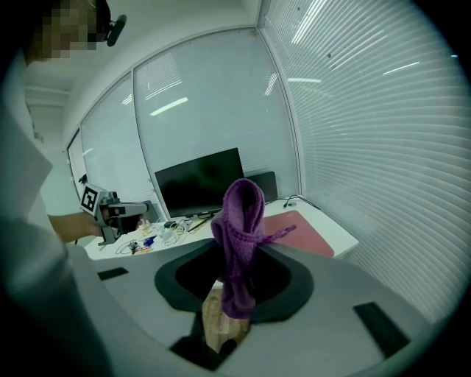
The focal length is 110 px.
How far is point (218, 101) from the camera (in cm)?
70.5
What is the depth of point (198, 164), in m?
0.66
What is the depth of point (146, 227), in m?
0.87
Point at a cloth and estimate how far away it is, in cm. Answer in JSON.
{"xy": [240, 220], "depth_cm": 8.9}
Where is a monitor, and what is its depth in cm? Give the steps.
Position in the image: (199, 181)
Endpoints: (195, 159), (210, 209)
Size in pixels = √((210 - 195)² + (209 - 159)²) = 52 px
Actual size ≈ 34.0 cm
Depth = focal length · actual size / size in pixels = 110 · 34.0 / 52 = 71.9 cm
